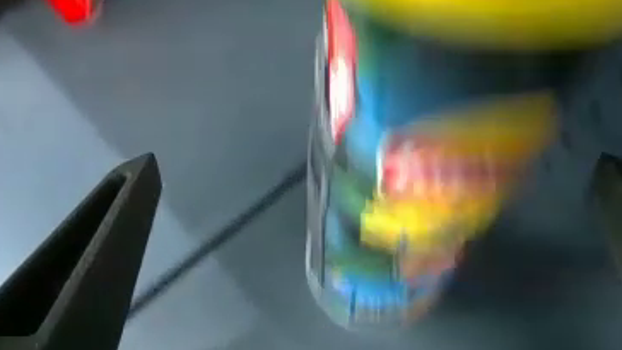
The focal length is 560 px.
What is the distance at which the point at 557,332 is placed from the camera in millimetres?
256

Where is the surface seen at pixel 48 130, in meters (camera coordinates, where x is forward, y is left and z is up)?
(0.309, 0.140, 0.023)

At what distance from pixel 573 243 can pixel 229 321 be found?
0.174 metres

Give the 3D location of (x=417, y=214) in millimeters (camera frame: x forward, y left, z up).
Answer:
(140, -27, -10)

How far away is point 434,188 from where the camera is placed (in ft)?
0.415

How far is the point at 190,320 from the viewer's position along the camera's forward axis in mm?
260

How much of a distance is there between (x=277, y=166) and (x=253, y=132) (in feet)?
0.083

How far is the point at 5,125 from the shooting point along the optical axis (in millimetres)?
310

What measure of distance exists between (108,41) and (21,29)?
0.053 m

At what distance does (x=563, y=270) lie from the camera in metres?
0.270

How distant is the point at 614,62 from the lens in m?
0.226

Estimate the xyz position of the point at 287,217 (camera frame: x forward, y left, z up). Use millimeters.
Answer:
(285, 11, -22)

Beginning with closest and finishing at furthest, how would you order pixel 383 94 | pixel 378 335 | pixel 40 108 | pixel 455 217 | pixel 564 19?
pixel 564 19
pixel 383 94
pixel 455 217
pixel 378 335
pixel 40 108

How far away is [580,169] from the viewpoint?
275mm

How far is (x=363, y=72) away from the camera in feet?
0.348

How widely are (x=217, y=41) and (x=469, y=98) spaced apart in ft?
0.869

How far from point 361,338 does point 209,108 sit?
0.494 ft

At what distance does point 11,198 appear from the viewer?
29.0 centimetres

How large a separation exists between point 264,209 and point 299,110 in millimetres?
63

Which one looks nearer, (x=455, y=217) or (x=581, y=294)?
(x=455, y=217)

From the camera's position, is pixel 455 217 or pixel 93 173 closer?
pixel 455 217

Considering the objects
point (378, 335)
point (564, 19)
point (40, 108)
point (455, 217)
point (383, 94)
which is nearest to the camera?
point (564, 19)

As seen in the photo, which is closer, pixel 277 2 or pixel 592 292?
pixel 592 292
